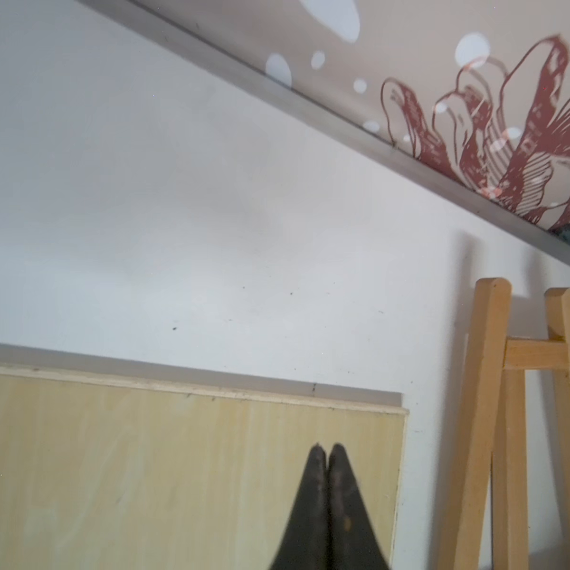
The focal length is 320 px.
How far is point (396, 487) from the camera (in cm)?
20.0
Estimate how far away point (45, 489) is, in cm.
13.5
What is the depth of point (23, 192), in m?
0.145
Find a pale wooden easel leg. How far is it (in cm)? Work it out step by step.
Location: (469, 478)
Endpoints: (457, 422), (494, 427)
Apparent size = sqrt((494 - 457)^2 + (427 - 422)^2) = 37 px
Physical size ≈ 2.2 cm
Distance = focal length * physical size / apparent size = 320 * 2.2 / 37 = 19.0 cm
